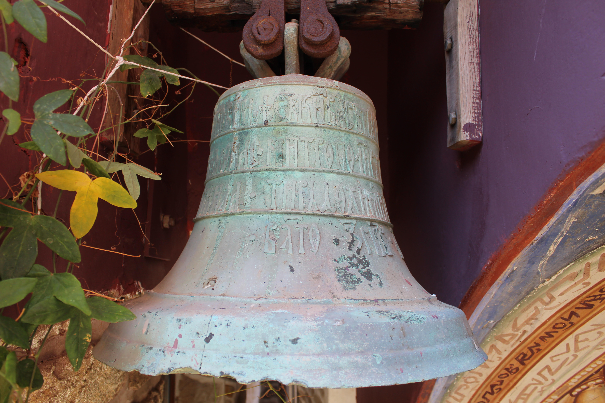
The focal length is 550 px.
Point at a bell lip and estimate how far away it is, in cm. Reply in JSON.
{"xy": [295, 362], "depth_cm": 48.5}
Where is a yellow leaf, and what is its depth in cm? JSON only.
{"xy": [86, 196], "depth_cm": 52.0}
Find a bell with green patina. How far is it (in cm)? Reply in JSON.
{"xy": [293, 258], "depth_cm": 58.4}
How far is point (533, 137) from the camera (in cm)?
74.0
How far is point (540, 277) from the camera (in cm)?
76.7
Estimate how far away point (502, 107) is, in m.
0.808
